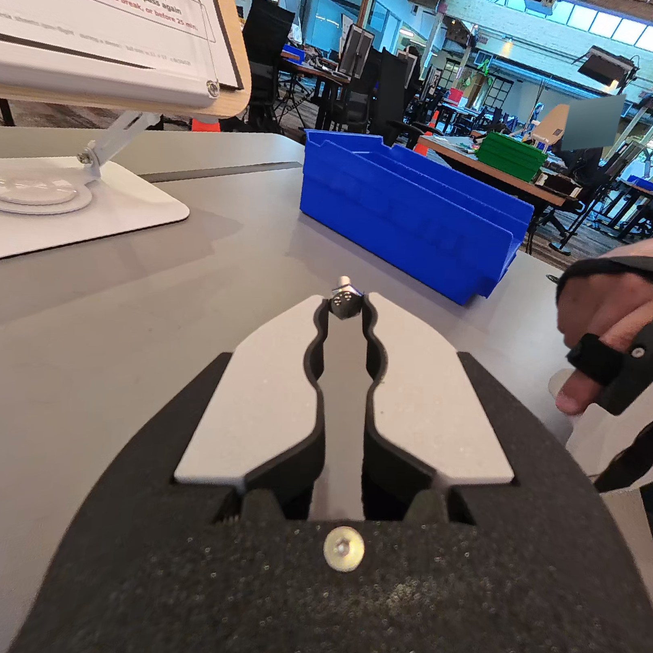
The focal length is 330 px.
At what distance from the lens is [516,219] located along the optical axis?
0.48m

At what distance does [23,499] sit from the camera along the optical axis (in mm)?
153

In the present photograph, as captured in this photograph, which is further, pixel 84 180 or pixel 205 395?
pixel 84 180

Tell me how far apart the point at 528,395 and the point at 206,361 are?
281 millimetres

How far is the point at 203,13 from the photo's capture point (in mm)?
288

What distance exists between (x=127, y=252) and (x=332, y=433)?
0.24 metres

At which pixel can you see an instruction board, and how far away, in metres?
(99, 17), 0.226 metres

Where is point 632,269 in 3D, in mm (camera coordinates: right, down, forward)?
(188, -35, 186)

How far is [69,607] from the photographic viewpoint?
0.163 ft

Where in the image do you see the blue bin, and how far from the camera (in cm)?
[406,215], 37.6 cm

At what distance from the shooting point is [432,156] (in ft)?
10.58

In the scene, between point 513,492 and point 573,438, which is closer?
point 513,492

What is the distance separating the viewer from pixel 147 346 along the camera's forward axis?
0.753ft

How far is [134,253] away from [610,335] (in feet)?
1.21

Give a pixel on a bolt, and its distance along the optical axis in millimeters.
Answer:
(344,300), 132 millimeters

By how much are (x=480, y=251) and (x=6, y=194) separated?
0.44 m

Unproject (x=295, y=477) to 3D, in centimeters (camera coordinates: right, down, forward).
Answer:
(-0.6, 3.2, 7.1)

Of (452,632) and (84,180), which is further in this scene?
(84,180)

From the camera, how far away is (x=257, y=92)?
2.73 meters

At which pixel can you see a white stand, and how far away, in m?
(65,202), 0.318 m

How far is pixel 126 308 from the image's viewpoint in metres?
0.25

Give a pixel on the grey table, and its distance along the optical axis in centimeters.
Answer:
(86, 354), 21.4 centimeters
